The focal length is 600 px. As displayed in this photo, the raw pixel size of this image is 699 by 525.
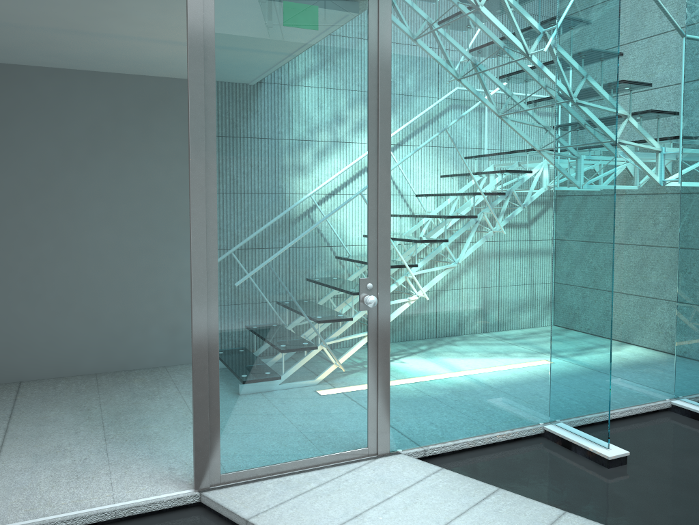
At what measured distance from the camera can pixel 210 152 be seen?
92.0 inches

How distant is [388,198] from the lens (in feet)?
8.74

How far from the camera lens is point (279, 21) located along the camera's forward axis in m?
2.43

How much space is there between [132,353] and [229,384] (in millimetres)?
2015

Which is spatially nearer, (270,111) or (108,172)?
(270,111)

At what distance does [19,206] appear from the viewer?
3.82 meters

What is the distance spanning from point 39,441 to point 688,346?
136 inches

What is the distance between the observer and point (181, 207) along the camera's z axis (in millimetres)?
4235

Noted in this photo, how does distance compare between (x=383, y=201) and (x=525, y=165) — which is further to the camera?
(x=525, y=165)

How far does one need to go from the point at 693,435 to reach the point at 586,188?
1434mm

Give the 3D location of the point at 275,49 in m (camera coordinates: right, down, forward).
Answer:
(-0.30, -0.77, 2.43)

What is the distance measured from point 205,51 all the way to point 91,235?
2162 millimetres

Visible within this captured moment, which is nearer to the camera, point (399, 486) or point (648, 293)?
point (399, 486)

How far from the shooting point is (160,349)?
4227 millimetres

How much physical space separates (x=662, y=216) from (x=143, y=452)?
2987 millimetres

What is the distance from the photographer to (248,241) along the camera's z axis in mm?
2422

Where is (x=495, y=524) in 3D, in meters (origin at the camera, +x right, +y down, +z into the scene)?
(0.51, 0.99, 2.13)

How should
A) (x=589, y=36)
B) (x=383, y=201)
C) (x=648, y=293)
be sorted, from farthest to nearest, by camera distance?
(x=648, y=293) > (x=589, y=36) > (x=383, y=201)

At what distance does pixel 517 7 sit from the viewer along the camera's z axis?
2.91m

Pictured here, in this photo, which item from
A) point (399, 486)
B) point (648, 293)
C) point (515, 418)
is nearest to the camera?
point (399, 486)

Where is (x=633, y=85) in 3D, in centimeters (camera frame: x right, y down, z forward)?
(153, -84, 325)

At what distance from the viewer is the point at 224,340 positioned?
2.40 meters

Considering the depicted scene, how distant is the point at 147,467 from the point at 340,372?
36.2 inches
